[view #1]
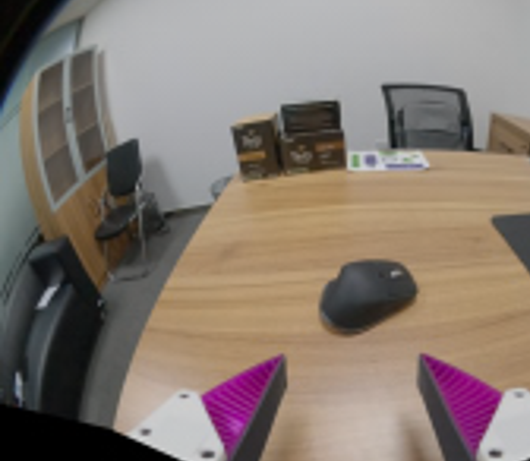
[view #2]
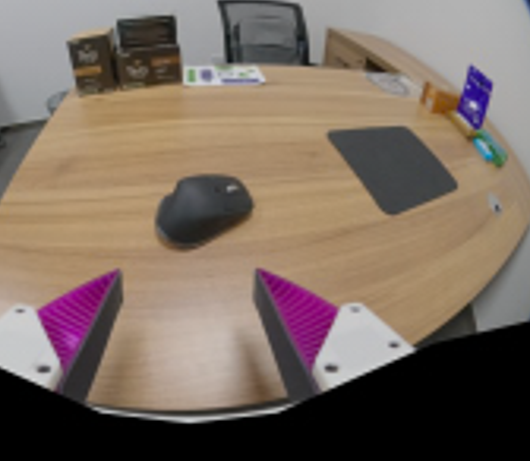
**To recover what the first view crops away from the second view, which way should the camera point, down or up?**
down

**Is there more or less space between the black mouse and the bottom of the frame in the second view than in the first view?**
more

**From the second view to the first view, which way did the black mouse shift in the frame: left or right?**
right

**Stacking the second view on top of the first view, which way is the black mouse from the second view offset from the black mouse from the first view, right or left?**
left

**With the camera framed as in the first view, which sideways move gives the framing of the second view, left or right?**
right

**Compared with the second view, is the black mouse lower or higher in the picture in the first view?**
lower

